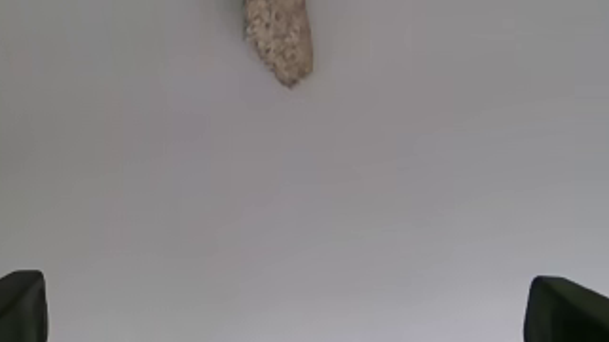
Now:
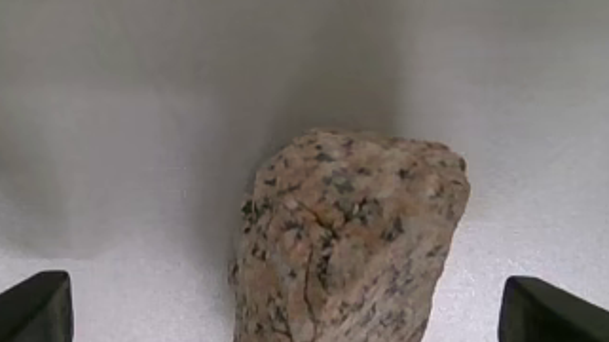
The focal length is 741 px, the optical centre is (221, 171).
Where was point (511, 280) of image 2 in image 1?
on the gripper
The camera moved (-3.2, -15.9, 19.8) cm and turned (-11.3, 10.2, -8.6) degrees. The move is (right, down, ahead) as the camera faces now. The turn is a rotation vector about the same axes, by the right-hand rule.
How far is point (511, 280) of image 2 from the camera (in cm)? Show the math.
In image 1: it moves with the camera, so can't triangulate
Depth by eye ≈ 10.5 cm
